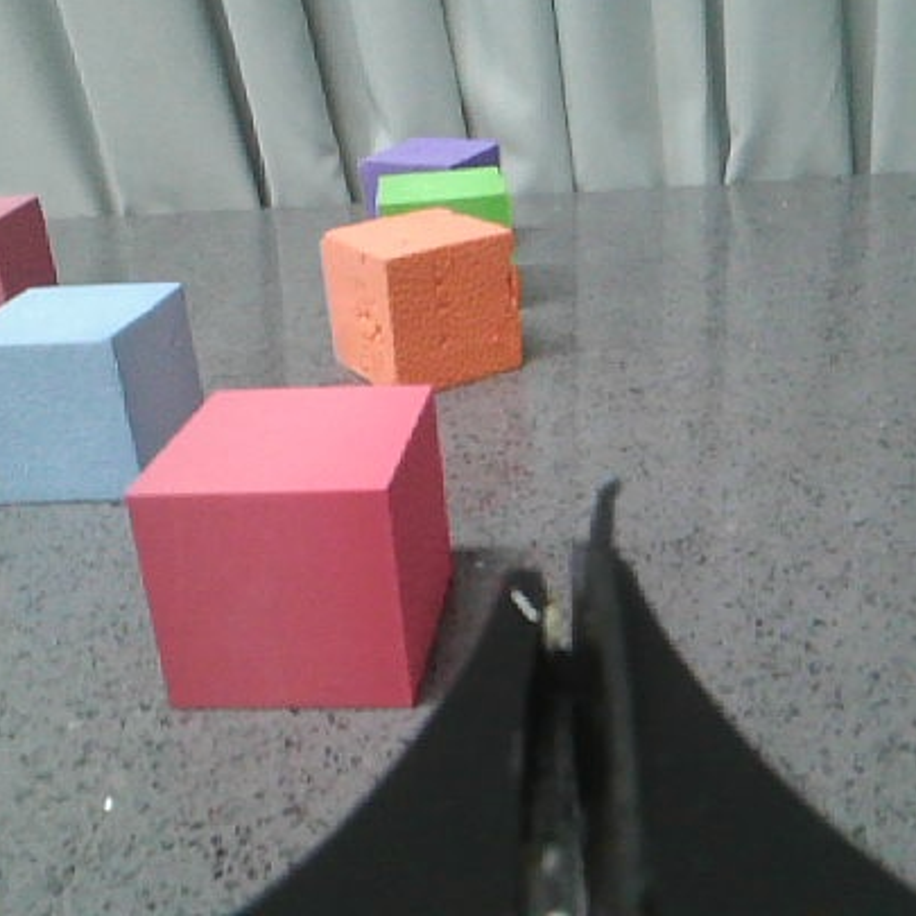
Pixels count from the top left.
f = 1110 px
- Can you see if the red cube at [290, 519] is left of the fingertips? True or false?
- True.
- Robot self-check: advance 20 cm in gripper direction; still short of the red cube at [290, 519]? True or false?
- False.
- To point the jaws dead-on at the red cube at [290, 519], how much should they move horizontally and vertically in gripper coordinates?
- 6.3 cm left, then 5.6 cm down.
